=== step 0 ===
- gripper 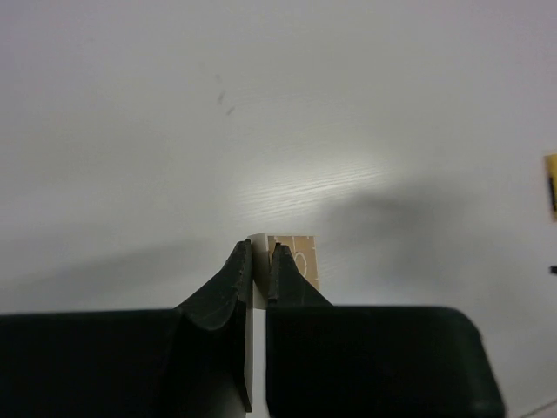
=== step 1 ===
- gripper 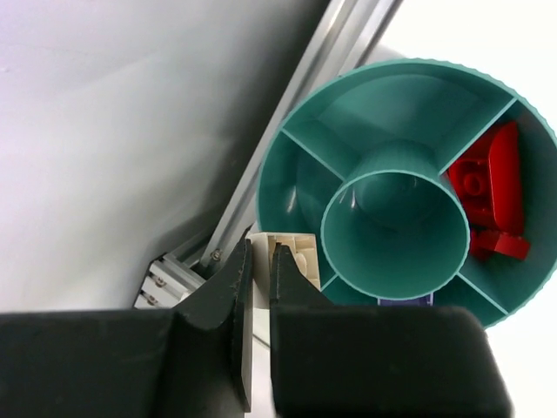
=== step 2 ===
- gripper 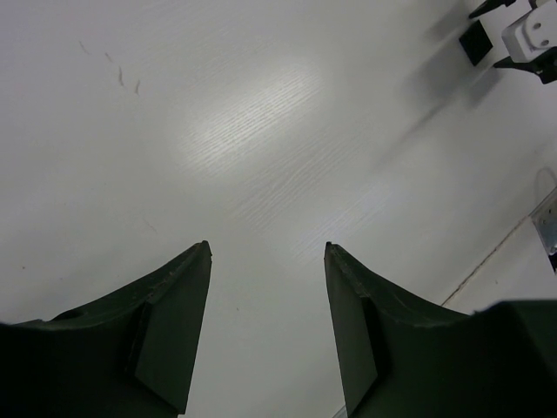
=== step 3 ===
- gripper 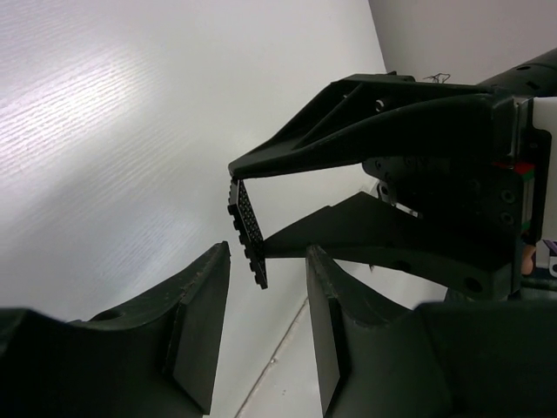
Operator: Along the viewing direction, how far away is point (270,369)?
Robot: 466 mm
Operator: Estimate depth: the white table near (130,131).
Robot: 316 mm
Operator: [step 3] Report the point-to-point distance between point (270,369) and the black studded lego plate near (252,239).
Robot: 355 mm
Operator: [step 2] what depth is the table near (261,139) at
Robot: 389 mm
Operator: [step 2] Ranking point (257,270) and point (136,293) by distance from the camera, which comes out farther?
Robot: point (257,270)
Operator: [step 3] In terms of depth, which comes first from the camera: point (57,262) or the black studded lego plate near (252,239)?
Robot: the black studded lego plate near (252,239)
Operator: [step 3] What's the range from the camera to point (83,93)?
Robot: 284 mm
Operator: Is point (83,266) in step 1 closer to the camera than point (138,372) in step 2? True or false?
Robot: false
